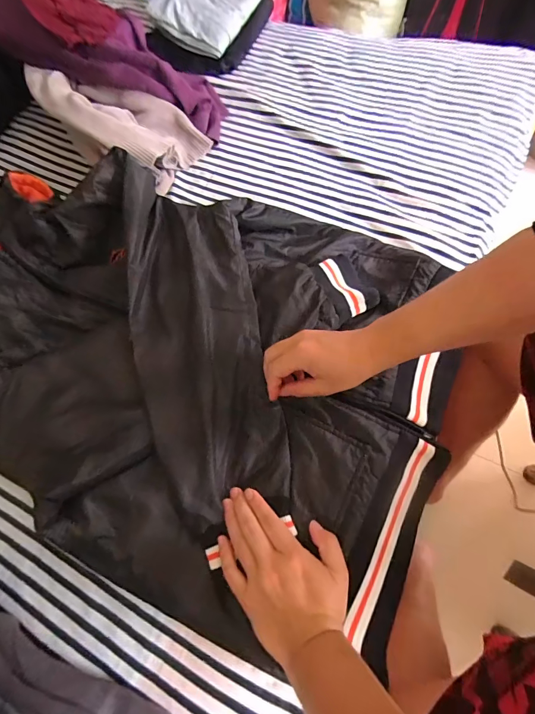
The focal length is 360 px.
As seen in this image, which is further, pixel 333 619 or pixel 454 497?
pixel 454 497

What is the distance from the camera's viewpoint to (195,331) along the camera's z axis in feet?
1.540

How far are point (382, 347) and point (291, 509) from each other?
0.210 metres

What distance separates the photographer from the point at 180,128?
0.659 metres

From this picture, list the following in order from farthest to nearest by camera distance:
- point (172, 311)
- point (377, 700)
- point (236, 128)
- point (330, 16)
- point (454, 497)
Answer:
point (330, 16)
point (454, 497)
point (236, 128)
point (172, 311)
point (377, 700)

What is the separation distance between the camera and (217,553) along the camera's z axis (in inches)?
15.86

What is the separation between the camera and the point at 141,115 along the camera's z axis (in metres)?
0.635

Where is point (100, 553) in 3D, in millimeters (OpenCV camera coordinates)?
(-188, 220, 403)

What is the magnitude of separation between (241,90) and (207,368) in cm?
61.4

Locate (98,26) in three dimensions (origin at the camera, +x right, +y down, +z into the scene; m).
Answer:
(-0.281, -0.550, 0.599)

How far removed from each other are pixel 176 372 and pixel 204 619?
27.4 centimetres

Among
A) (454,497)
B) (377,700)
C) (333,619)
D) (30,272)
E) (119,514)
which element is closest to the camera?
(377,700)

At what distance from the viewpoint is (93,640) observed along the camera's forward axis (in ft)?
1.268

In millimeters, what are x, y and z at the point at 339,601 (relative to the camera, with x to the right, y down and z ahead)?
(71, 239, 352)

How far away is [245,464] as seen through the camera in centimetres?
43.6

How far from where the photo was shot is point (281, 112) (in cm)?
70.5

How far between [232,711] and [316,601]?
0.135 m

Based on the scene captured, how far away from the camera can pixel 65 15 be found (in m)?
0.586

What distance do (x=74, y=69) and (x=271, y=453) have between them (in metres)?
0.749

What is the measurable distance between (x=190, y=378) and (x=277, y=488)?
17.1cm

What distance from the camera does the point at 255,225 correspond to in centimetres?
57.1

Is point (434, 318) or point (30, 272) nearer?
point (434, 318)

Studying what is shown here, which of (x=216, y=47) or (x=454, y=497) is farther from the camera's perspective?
(x=454, y=497)
